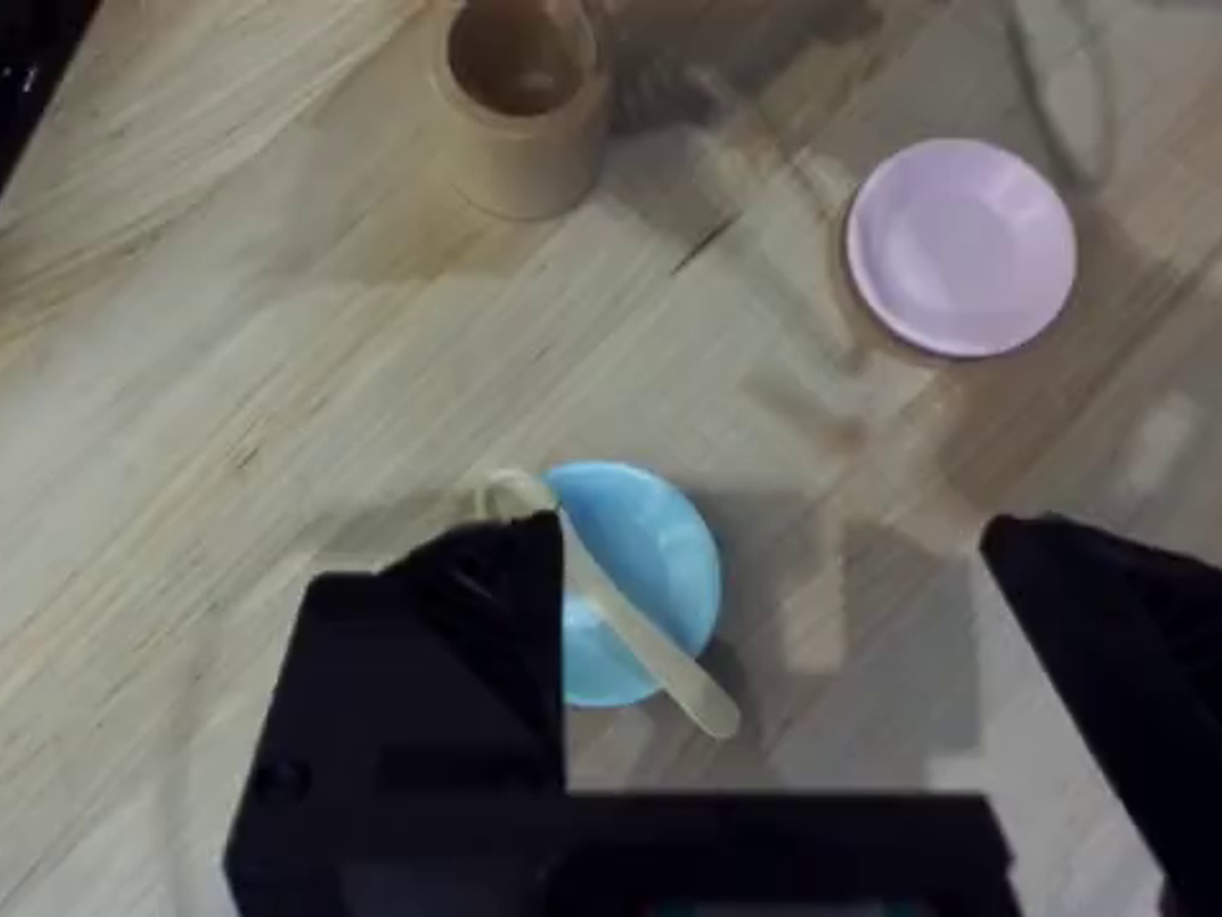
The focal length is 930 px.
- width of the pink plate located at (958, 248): 8.0cm.
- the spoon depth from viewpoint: 28.9cm.
